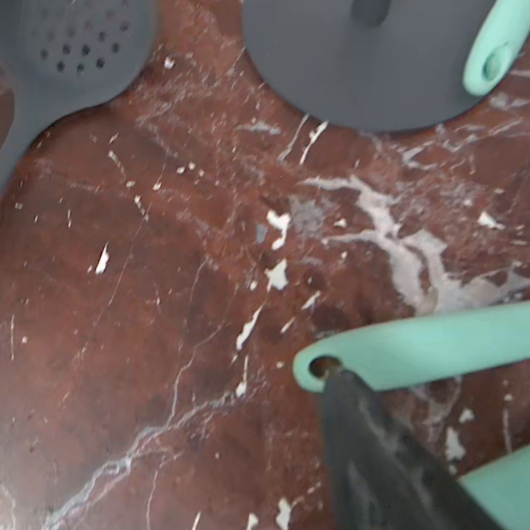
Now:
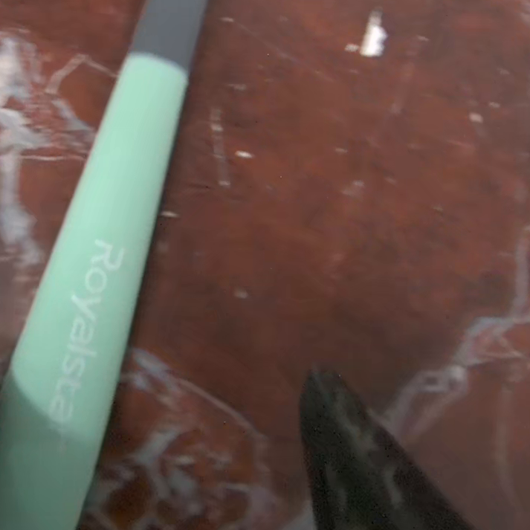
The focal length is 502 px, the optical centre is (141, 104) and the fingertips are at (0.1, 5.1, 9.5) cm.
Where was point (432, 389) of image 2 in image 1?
[111, 472]
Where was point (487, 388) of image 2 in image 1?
[143, 471]
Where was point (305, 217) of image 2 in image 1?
[52, 372]
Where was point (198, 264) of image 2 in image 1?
out of view
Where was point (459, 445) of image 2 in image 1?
[122, 507]
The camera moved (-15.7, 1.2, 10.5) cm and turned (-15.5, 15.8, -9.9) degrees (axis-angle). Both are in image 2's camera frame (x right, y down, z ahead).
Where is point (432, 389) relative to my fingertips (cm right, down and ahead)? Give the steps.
Match in image 1: (111, 472)
Lens distortion: small
With the camera's turn undone = (111, 472) rotated by (15.5, -15.8, 9.9) degrees = (-68, 290)
Shift in x = -68 - 432 = -500 px
Pixels from centre = -68 - 141 = -209 px
Depth = (focal length * move right - pixels from centre * move ahead) / shift = (502 * (-15.7) - (-209) * 10.5) / (-500) = (-7881.4 - (-2194.5)) / (-500) = -5686.9 / (-500) = 11.4 cm
Right of the camera ≈ 6.6 cm
Down from the camera ≈ 6.0 cm
Offset = (right, down, depth) - fingertips = (6.6, 6.0, 11.4) - (0.1, 5.1, 9.5) = (6.5, 0.9, 1.9) cm
Would closing now pinch that exact spot? no
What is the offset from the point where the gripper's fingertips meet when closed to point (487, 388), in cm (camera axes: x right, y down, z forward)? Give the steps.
Match in image 1: (143, 471)
Lens distortion: small
With the camera's turn undone = (143, 471) rotated by (15.5, -15.8, 9.9) degrees = (-37, 290)
Shift in x = -37 - 487 = -524 px
Pixels from centre = -37 - 141 = -178 px
Depth = (focal length * move right - pixels from centre * move ahead) / shift = (502 * (-15.7) - (-178) * 10.5) / (-524) = (-7881.4 - (-1869)) / (-524) = -6012.4 / (-524) = 11.5 cm
Right of the camera ≈ 8.0 cm
Down from the camera ≈ 6.1 cm
Offset = (right, down, depth) - fingertips = (8.0, 6.1, 11.5) - (0.1, 5.1, 9.5) = (7.9, 1.0, 2.0) cm
Would closing now pinch that exact spot? no
